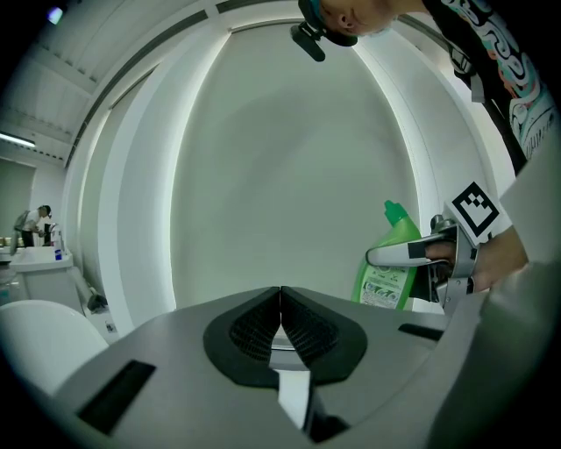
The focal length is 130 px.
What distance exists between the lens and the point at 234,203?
35.2 cm

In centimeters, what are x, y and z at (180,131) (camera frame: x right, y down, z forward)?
(-40.9, -36.9, 39.0)

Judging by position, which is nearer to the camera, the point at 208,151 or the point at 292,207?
the point at 292,207

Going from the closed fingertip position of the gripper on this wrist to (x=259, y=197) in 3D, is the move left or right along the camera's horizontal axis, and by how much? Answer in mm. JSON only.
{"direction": "left", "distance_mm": 69}

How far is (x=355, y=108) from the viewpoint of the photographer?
0.34 meters

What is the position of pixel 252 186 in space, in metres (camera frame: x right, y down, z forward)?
(-0.079, -0.099, 0.350)

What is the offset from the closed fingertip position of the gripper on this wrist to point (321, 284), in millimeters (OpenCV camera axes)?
(92, 104, 200)

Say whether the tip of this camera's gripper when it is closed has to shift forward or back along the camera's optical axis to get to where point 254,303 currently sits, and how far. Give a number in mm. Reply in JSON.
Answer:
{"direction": "back", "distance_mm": 35}

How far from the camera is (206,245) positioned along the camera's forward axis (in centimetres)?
35.2

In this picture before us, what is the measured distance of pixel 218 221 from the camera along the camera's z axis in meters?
0.35

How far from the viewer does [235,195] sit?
1.160 ft

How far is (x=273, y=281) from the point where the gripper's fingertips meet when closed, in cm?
23.8

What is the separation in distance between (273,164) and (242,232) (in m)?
0.21

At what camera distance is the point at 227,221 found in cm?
35.0

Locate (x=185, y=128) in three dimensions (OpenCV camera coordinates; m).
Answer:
(-0.400, -0.391, 0.406)

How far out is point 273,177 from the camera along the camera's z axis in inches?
13.58

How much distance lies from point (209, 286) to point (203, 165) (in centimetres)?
38.1

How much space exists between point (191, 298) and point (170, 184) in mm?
402

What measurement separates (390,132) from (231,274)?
67.0 cm

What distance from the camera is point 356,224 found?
312mm

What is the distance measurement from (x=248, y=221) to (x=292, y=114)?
369mm

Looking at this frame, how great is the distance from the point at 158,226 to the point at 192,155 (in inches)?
10.77

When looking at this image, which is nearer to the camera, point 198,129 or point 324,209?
point 324,209

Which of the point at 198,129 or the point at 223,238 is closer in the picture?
the point at 223,238

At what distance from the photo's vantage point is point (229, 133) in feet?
1.24
